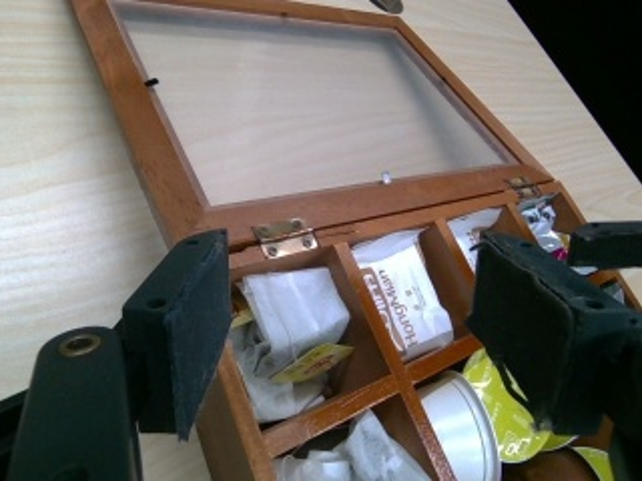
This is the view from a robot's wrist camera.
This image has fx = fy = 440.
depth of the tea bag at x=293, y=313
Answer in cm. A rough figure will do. 16 centimetres
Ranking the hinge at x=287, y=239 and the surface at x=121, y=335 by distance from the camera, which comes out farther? the hinge at x=287, y=239
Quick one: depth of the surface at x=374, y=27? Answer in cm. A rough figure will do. 34 centimetres
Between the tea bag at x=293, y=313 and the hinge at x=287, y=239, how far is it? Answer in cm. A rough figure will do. 3 centimetres
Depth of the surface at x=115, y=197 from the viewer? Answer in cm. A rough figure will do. 20 centimetres
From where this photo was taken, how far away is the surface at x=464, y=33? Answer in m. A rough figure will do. 0.46 metres
